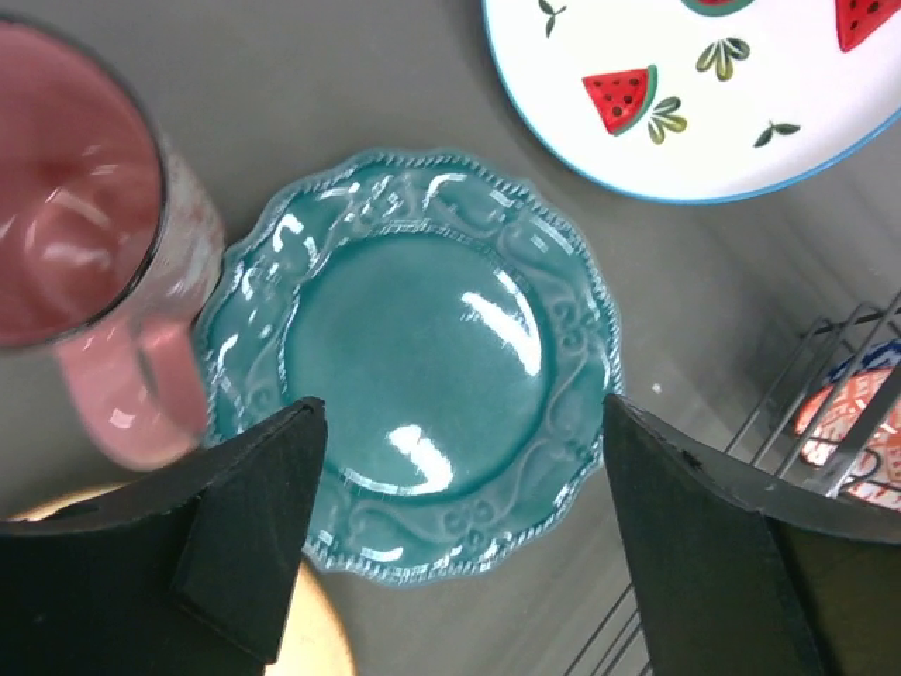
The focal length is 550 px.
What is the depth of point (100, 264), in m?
0.238
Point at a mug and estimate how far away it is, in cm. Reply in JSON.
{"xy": [114, 240], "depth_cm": 24.1}
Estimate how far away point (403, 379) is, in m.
0.274
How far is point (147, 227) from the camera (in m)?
0.244
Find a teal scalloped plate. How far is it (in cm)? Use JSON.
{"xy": [411, 289], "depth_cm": 27.5}
